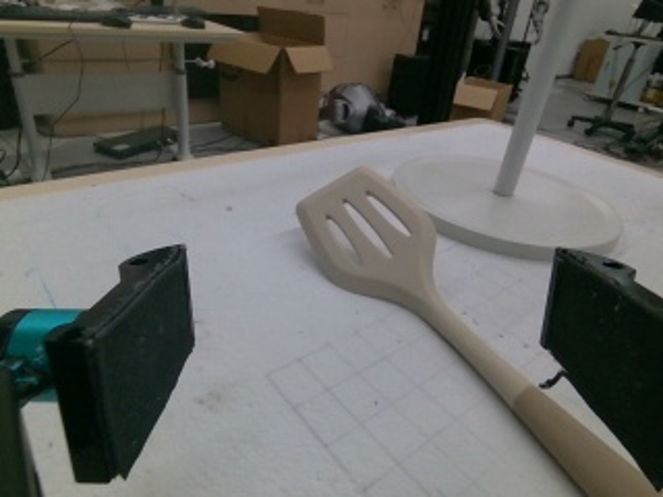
Question: Estimate, in the real 3D scene, the distance from the surface at <450, 61> to the surface at <320, 32>. (in metres)
Answer: 1.03

Question: Give me the depth of the surface at <400, 309>. (in metres)
Answer: 0.28

Question: I want the one farther from the camera, the surface at <320, 32> or the surface at <79, 27>.
Answer: surface at <320, 32>

Question: Is the surface at <450, 61> set back farther from the camera than the surface at <38, 371>? True or false?
Answer: True

Question: Who's closer to the camera, the surface at <315, 104> or the surface at <421, 34>?
Answer: surface at <315, 104>

Question: what's the real distance the surface at <400, 309> to the surface at <315, 104>
(in metres)
Answer: 2.26

